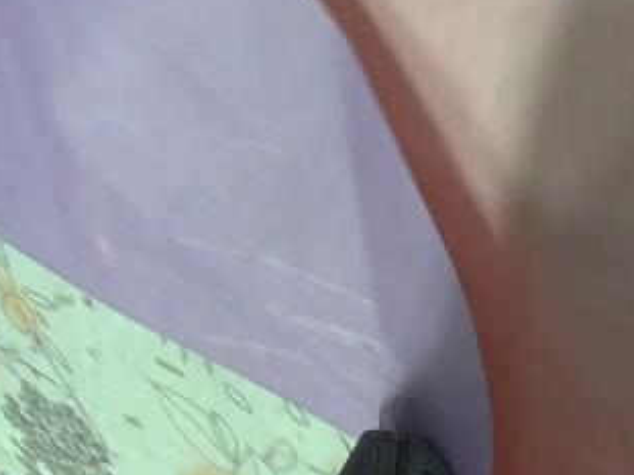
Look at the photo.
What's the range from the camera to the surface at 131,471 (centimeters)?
21.8 cm
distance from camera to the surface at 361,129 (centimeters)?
12.6 cm
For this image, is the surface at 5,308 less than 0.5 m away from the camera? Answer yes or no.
yes
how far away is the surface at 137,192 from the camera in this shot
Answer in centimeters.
16.6 cm
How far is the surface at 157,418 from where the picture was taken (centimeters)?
19.8 cm
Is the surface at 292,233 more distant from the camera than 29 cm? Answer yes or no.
no
